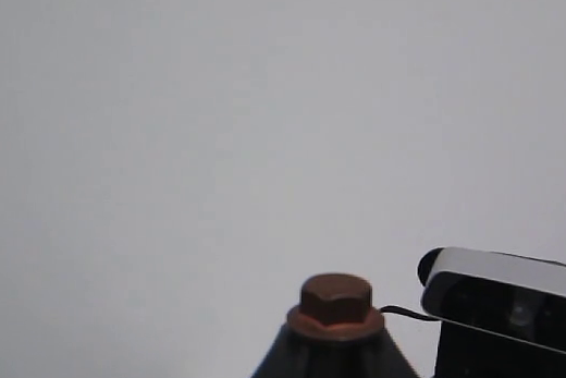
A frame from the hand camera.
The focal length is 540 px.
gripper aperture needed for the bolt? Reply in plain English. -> In reality, the bolt is 0.6 in wide.
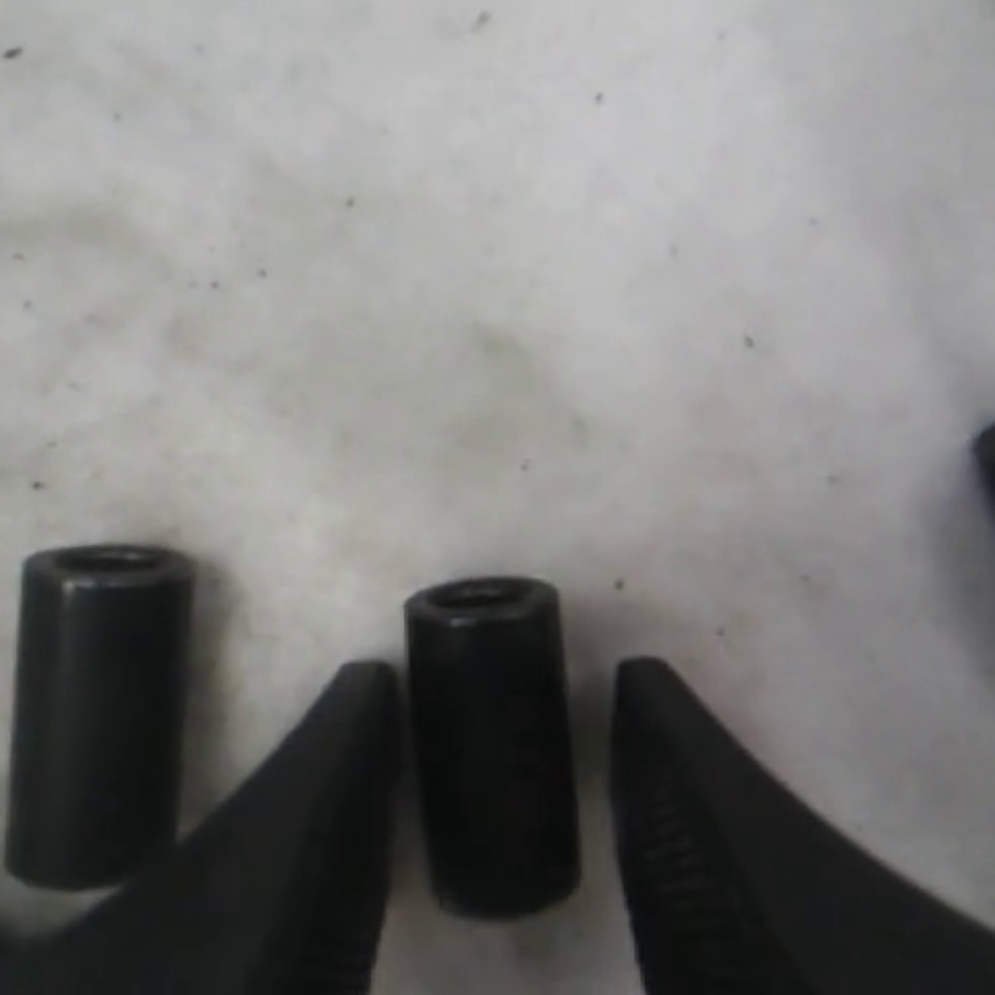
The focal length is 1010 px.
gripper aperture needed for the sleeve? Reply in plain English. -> In reality, the sleeve is 0.7 in wide.
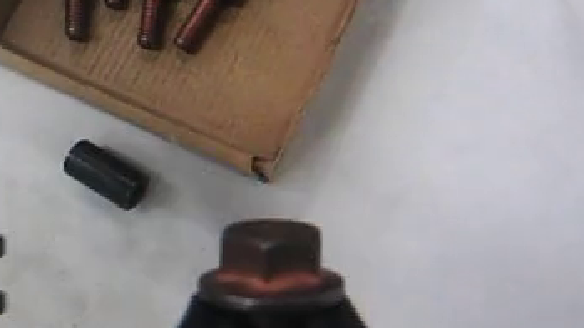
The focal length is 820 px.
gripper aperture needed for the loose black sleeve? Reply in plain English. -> In reality, the loose black sleeve is 0.7 in wide.
